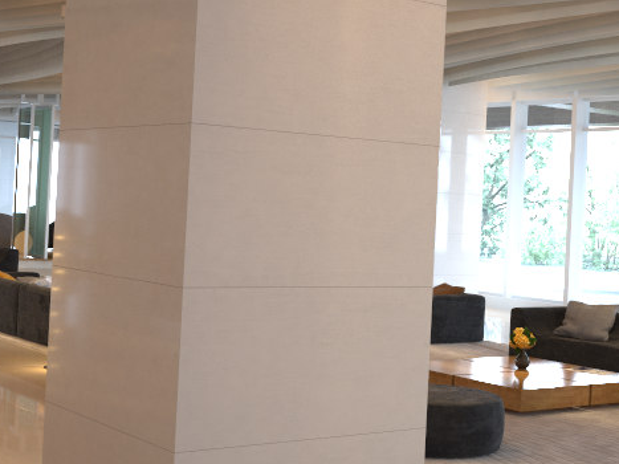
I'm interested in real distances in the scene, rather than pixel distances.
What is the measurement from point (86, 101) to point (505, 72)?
1163 centimetres

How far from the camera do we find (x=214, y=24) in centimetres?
452

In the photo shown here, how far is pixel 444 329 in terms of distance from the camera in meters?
13.9

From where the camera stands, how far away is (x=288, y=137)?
4.74m

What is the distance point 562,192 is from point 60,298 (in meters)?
14.4

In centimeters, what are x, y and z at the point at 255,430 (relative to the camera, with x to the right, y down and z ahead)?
(-21, 78, 471)

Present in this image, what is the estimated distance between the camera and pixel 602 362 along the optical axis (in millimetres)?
11607

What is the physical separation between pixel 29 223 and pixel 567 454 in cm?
1922

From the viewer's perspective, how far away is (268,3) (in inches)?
183

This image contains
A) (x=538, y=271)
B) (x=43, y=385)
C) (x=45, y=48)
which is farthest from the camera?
(x=538, y=271)

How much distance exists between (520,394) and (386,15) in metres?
4.87

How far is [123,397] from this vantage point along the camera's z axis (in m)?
4.88

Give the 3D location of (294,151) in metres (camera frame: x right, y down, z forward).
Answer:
(-0.06, -0.32, 4.76)

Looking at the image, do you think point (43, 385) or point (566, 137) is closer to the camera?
point (43, 385)

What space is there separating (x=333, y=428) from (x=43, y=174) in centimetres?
2091

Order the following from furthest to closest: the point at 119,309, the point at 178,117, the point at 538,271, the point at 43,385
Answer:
1. the point at 538,271
2. the point at 43,385
3. the point at 119,309
4. the point at 178,117

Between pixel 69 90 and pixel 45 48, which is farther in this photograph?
pixel 45 48

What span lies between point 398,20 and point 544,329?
8.09 metres

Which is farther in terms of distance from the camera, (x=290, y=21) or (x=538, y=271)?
(x=538, y=271)

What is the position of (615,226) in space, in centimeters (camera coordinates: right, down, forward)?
(472, -9, 1789)

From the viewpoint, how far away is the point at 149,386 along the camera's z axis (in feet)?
15.4

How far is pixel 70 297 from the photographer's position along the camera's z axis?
5341mm

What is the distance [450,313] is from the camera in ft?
45.9
